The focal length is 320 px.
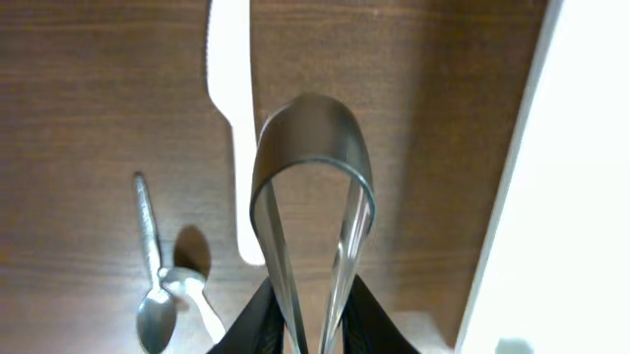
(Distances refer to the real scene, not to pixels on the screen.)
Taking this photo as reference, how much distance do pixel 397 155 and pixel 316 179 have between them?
49 millimetres

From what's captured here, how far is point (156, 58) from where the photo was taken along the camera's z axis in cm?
16.3

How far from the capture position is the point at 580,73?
16.5 centimetres

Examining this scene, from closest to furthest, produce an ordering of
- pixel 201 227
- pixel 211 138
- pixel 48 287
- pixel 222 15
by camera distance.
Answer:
pixel 222 15
pixel 211 138
pixel 201 227
pixel 48 287

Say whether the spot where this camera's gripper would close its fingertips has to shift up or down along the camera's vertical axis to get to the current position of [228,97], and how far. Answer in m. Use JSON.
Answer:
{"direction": "up", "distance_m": 0.077}

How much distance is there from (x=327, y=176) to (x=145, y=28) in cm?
12.2

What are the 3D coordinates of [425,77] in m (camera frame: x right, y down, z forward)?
(0.057, -0.053, 0.167)

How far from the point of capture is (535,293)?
0.744ft

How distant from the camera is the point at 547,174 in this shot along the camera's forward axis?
0.19 meters

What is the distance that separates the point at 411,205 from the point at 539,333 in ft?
0.53

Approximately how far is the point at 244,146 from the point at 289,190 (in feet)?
0.12

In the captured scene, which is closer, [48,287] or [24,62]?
[24,62]

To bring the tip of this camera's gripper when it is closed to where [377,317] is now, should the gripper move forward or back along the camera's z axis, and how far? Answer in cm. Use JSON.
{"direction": "back", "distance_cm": 2.8}

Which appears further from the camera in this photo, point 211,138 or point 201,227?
point 201,227

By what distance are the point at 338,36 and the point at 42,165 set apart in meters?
0.19

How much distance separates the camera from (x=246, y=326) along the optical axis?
2.50 inches

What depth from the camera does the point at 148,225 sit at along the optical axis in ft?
0.67

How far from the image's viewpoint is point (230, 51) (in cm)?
16.1

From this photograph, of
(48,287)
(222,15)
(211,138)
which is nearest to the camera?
(222,15)

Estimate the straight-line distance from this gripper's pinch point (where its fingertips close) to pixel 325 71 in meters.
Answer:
0.11

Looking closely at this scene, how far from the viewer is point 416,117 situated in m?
0.17

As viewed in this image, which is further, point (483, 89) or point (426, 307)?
point (426, 307)

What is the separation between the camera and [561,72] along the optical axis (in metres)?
0.17

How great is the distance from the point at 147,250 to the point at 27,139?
0.305 ft

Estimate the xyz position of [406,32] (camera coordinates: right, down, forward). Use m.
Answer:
(0.044, -0.072, 0.158)

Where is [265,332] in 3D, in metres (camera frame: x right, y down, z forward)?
(-0.011, 0.034, 0.070)

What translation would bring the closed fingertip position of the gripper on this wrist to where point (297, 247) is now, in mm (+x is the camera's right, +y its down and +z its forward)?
(-11, 12, 116)
